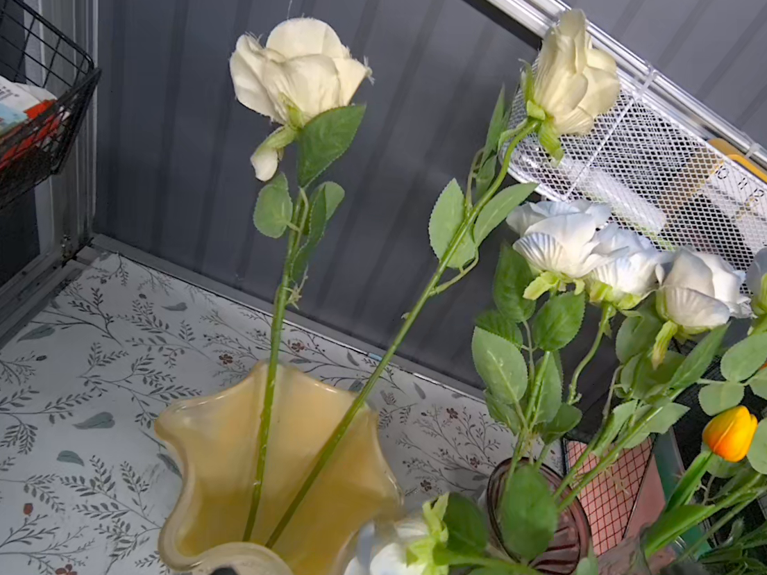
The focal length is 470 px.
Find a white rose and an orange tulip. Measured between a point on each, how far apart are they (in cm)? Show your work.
White rose: at (298, 76), depth ≈ 27.4 cm
Orange tulip: at (728, 435), depth ≈ 39.3 cm
Difference in the image plane ≈ 39.3 cm
Depth difference = 39.3 − 27.4 = 11.9 cm
Straight-line distance = √(difference in the image plane² + depth difference²) = √(39.3² + 11.9²) = 41.1 cm
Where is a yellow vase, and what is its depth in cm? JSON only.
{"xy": [205, 426], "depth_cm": 28.0}
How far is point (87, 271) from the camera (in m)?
0.56
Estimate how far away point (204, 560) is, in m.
0.23
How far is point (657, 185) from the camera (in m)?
0.47
